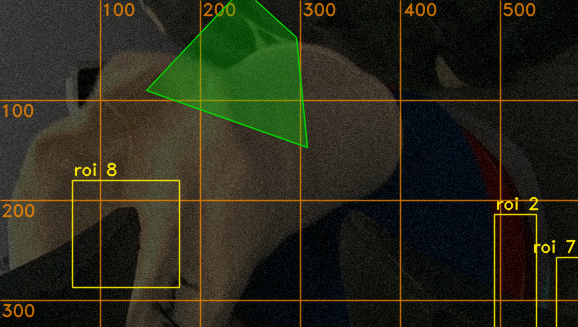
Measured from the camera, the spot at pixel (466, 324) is 69 mm away.
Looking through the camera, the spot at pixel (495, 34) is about 440 mm away.
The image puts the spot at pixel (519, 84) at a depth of 477 mm.
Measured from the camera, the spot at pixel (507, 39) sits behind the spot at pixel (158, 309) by 248 mm.
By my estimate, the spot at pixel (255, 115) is 200 mm from the camera.
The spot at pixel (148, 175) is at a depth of 195 mm.
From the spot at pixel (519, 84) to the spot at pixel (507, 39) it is 59 mm.
